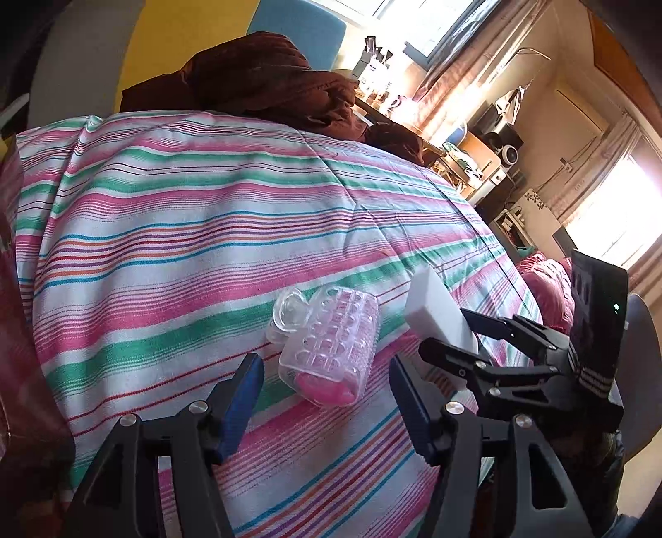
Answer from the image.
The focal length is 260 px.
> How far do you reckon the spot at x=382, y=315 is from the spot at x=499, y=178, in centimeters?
Around 242.9 cm.
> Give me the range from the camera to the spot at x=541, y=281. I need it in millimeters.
Around 772 mm.
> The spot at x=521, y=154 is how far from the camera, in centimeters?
Around 192.2 cm.
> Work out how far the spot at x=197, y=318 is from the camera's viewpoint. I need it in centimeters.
Around 12.7 cm.
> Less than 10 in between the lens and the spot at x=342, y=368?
Yes.
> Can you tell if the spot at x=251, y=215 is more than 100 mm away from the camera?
Yes.
